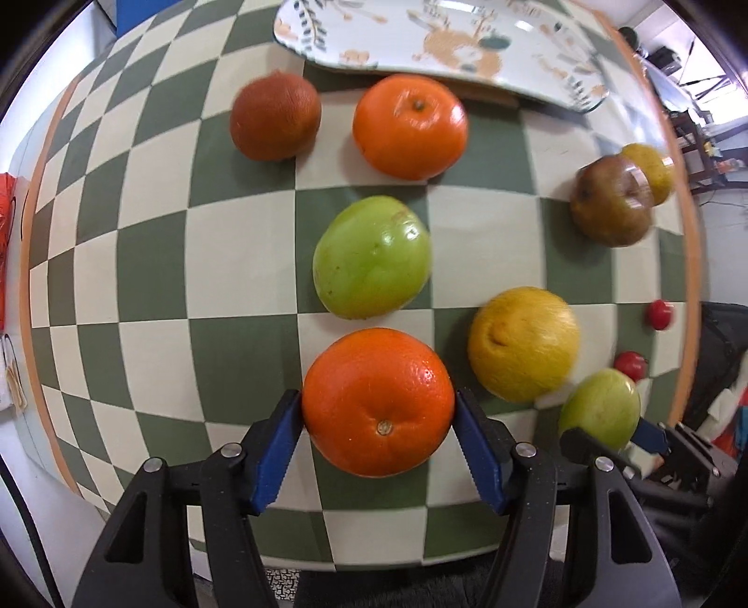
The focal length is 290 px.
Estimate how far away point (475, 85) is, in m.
0.168
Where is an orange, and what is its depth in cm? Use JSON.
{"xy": [377, 395], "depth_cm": 9.4}
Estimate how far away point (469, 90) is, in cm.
16.9
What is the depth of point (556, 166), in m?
0.178
